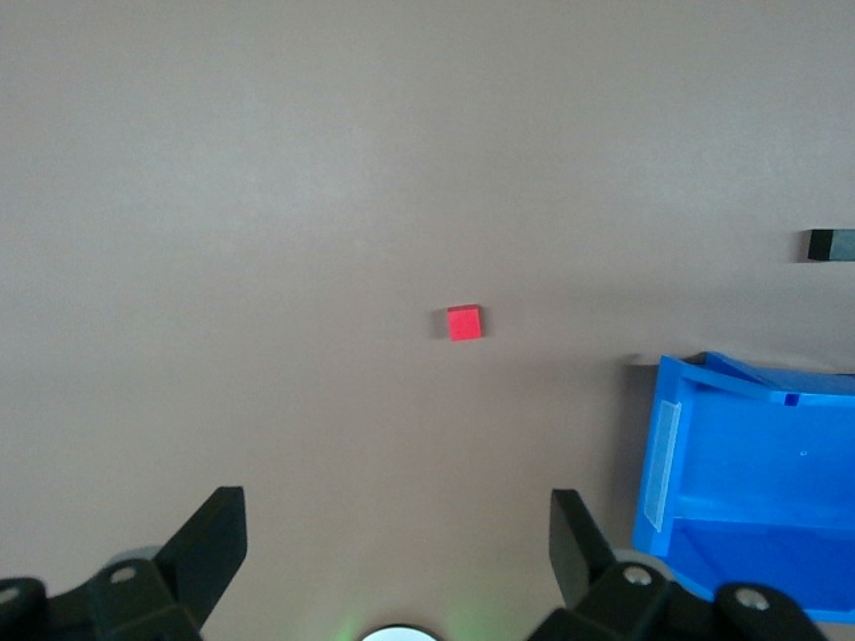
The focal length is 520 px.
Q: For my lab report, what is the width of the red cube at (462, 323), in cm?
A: 3.9 cm
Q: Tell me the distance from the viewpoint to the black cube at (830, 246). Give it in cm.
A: 57.7 cm
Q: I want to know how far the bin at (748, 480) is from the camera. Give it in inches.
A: 25.4 in
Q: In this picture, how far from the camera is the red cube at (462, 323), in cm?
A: 60.8 cm
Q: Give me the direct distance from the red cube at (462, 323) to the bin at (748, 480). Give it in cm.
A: 41.4 cm
